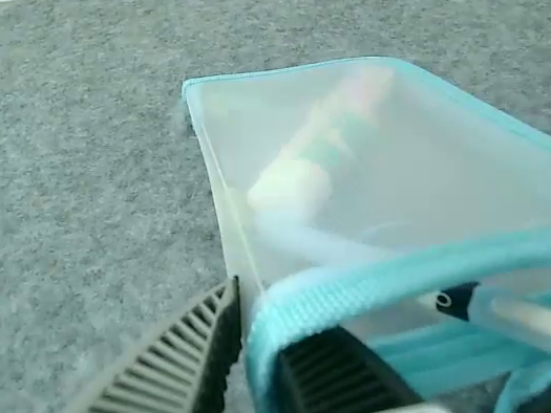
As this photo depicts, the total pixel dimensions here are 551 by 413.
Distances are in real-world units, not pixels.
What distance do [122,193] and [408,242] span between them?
0.443ft

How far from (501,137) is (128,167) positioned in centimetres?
17.5

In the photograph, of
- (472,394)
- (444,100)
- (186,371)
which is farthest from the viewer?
(444,100)

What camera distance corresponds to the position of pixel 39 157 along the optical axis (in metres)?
0.249

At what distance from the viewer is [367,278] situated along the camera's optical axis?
102 mm

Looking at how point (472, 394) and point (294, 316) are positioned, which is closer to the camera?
point (294, 316)

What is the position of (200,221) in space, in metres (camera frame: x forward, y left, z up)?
(0.214, 0.033, -0.007)

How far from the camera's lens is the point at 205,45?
11.12 inches

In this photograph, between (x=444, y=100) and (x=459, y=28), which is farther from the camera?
(x=459, y=28)

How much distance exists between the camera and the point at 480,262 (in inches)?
4.06

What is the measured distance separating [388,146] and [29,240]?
0.550 ft

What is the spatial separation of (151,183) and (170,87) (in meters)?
0.066

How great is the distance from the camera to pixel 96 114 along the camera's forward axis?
0.858 ft

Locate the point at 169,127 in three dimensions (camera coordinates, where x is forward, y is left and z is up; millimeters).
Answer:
(249, 55, 41)

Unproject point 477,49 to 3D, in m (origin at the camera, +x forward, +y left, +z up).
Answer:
(0.253, -0.108, 0.084)

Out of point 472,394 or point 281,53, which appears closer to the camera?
point 472,394

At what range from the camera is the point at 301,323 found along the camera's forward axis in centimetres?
10.2

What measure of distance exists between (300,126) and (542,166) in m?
0.105

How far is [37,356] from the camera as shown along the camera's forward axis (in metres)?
0.188

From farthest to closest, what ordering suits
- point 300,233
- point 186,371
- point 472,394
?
point 300,233
point 472,394
point 186,371

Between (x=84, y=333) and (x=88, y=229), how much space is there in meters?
0.050

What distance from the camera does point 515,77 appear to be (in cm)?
23.9

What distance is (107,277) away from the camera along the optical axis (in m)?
0.204
